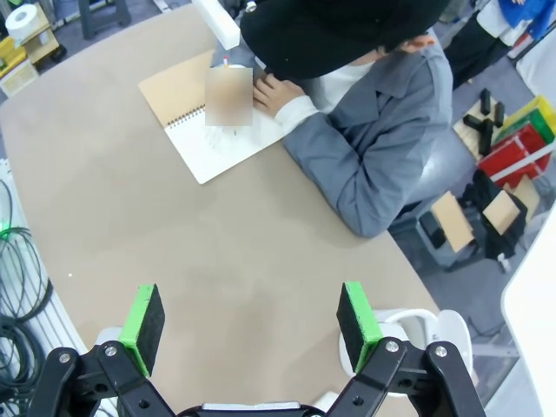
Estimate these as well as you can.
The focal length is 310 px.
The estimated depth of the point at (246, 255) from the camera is 54.3 cm.
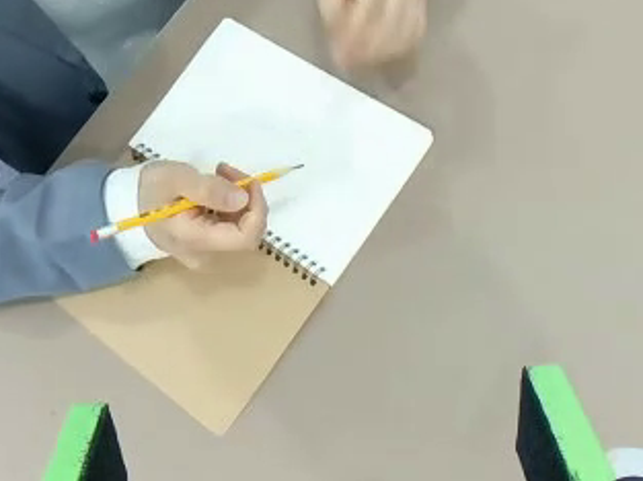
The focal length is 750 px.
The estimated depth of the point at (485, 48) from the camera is 58.2 cm.
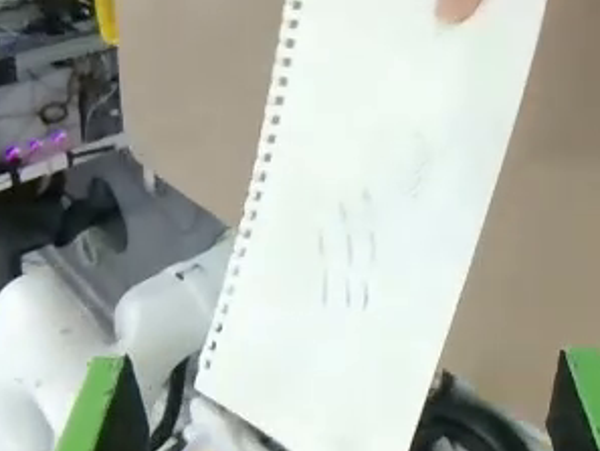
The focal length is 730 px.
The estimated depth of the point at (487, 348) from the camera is 58.7 cm.
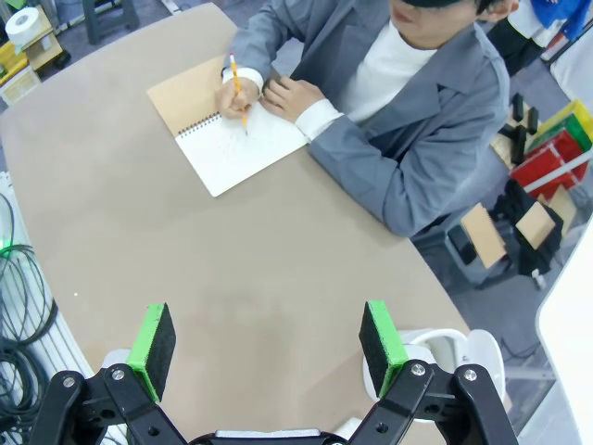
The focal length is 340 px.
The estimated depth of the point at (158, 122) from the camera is 58.1 cm.
